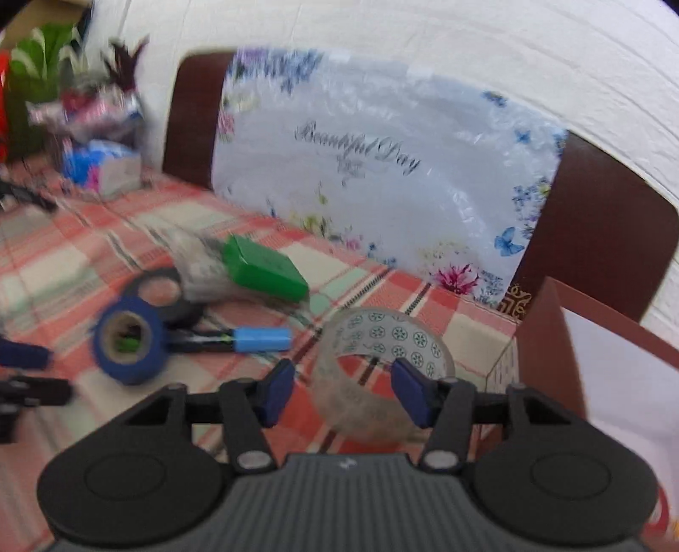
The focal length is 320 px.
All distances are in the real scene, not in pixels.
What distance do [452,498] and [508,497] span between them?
11mm

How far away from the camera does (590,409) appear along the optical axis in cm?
22.0

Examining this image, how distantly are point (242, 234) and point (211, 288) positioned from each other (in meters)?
0.156

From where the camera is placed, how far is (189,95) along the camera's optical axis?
0.430 metres

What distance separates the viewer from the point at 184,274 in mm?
227

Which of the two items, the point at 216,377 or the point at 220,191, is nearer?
the point at 216,377

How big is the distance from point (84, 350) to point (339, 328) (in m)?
0.194

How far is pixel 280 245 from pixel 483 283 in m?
0.251

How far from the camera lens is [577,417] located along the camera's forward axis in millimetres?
64

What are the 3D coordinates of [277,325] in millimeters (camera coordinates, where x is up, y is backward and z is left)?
(-25, -249, 56)

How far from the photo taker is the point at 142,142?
53.8 centimetres

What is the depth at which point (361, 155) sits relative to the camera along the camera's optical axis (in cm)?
36.4

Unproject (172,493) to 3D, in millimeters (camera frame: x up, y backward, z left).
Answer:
(-36, -42, 31)

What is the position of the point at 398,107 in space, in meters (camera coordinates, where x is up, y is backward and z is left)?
(0.220, -0.323, -0.060)

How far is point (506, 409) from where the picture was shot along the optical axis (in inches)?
3.11

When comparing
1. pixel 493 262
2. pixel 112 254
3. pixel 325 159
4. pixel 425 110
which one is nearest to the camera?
pixel 112 254

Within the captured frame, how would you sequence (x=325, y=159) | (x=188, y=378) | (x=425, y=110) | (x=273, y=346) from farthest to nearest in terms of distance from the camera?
(x=325, y=159), (x=425, y=110), (x=273, y=346), (x=188, y=378)

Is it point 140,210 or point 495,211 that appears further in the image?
point 140,210

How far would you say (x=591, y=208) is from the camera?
276 millimetres

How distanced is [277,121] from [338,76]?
4.21 inches

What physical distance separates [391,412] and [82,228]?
0.409 m

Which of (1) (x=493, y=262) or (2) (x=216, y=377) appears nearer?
(2) (x=216, y=377)

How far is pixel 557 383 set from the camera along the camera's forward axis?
123mm
